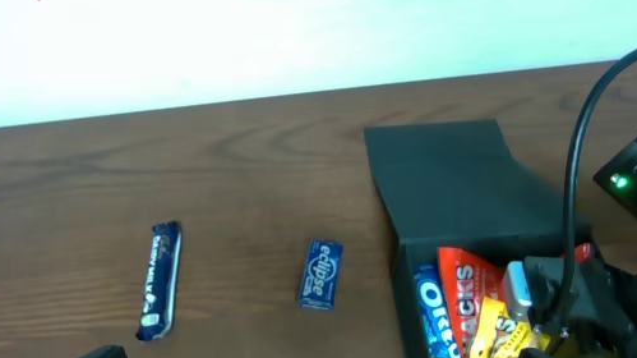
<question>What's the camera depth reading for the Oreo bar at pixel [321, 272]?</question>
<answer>around 465 mm</answer>
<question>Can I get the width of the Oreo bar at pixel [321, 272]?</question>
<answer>around 38 mm</answer>
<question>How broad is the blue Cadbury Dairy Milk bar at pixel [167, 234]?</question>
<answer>around 34 mm</answer>
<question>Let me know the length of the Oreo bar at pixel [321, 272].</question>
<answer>around 80 mm</answer>
